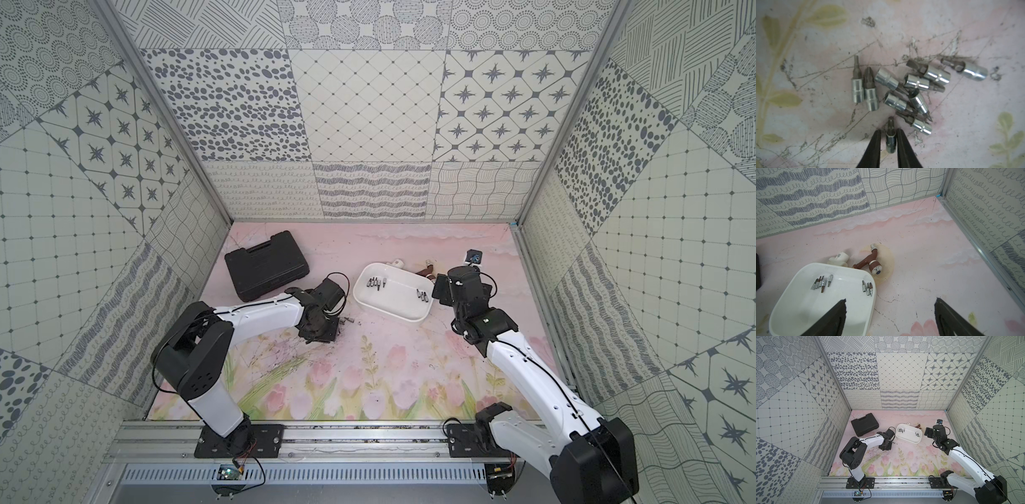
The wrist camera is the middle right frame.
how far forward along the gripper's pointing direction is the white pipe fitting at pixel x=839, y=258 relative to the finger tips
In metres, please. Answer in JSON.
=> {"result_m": 0.205}
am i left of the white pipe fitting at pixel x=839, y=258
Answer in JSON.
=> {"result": false}
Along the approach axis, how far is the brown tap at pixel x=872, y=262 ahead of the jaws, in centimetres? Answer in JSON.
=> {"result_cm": 18.5}
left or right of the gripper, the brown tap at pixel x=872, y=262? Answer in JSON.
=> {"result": "left"}
